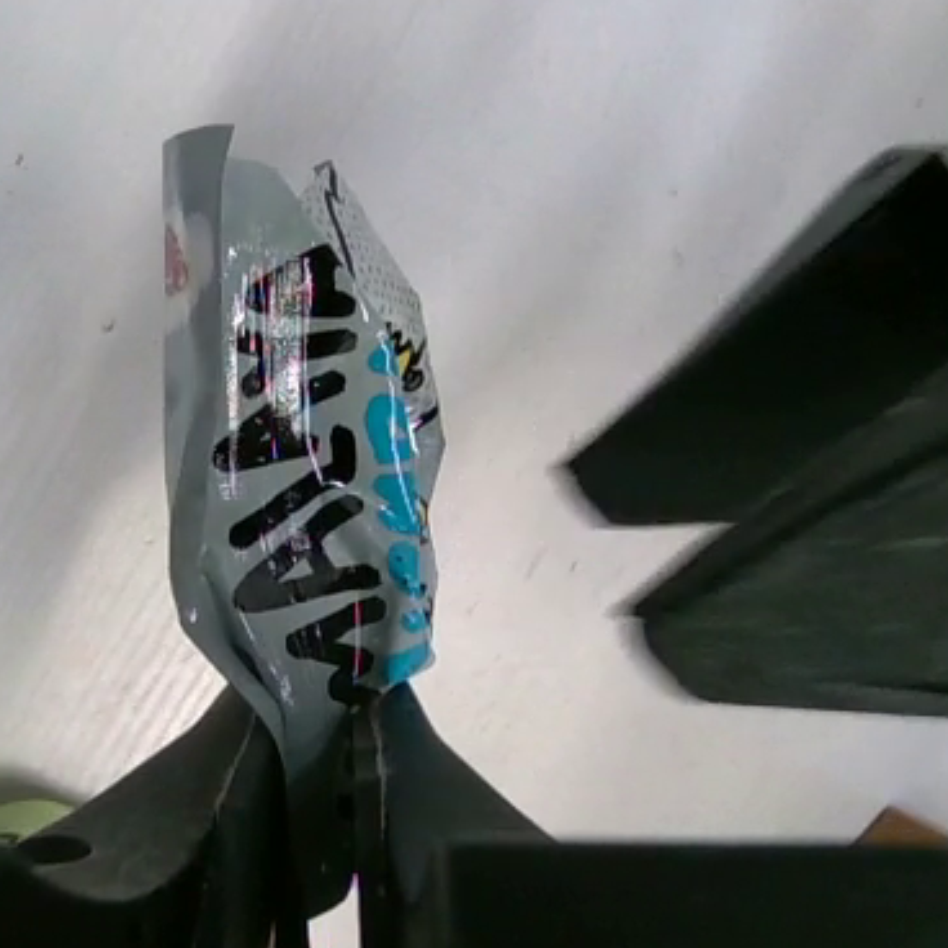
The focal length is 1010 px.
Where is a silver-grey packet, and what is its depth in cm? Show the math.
Location: (302, 457)
Opposite edges: (303, 194), (303, 763)
Apparent size = 763 - 194 = 569 px
True size ≈ 5.8 cm
Depth = focal length * true size / apparent size = 1010 * 5.8 / 569 = 10.3 cm
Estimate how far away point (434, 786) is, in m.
0.091
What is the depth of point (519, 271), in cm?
27.8
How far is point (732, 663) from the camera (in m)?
0.106
